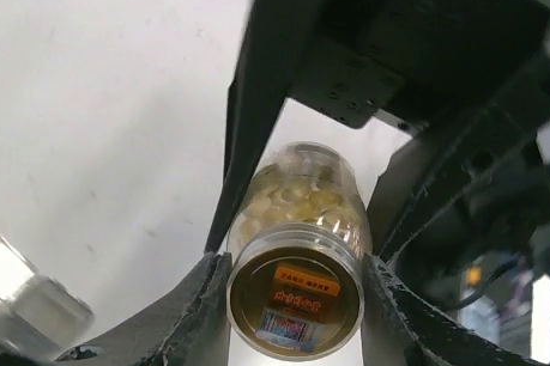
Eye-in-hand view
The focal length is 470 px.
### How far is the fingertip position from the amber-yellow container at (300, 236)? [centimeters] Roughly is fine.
2 cm

